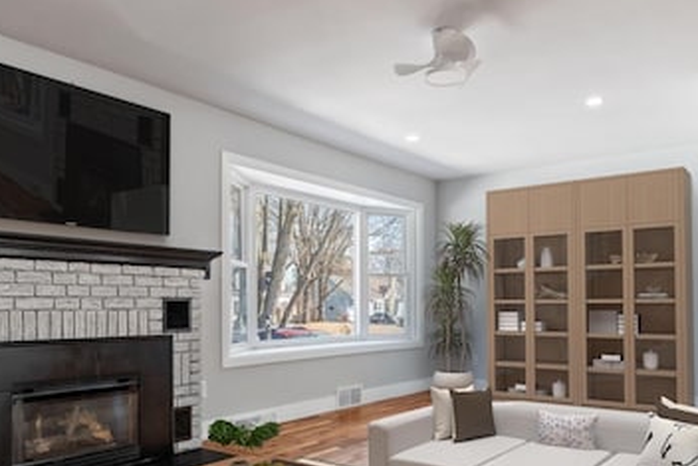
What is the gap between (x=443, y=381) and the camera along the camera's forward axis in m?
4.12

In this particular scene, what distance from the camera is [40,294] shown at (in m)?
3.81

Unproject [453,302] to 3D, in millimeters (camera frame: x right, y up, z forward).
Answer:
(1270, -864, 7597)

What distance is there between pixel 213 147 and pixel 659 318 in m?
4.48

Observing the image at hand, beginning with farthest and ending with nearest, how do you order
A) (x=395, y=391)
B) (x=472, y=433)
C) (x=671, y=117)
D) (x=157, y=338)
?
(x=395, y=391) → (x=671, y=117) → (x=157, y=338) → (x=472, y=433)

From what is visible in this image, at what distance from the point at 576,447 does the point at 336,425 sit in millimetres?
2656

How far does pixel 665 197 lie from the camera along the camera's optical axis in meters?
5.93

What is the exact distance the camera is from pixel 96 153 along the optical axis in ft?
14.1

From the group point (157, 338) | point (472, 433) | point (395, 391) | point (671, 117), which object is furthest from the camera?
point (395, 391)

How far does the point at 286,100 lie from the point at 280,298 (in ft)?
6.78

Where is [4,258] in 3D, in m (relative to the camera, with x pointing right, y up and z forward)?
(-2.04, -0.16, 3.65)

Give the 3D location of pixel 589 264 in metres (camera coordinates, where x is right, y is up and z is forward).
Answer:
(2.43, -0.34, 6.33)

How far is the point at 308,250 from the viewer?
6639mm

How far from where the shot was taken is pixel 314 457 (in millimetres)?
4385

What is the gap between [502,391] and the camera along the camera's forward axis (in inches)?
264

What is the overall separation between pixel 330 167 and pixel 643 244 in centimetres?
321

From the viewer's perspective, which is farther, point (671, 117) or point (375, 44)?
point (671, 117)

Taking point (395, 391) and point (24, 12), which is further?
point (395, 391)

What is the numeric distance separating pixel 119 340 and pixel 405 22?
279 cm

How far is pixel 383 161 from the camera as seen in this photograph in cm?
723

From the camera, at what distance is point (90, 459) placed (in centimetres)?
396

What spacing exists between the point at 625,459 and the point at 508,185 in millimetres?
4992

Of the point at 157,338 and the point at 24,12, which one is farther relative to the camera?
the point at 157,338
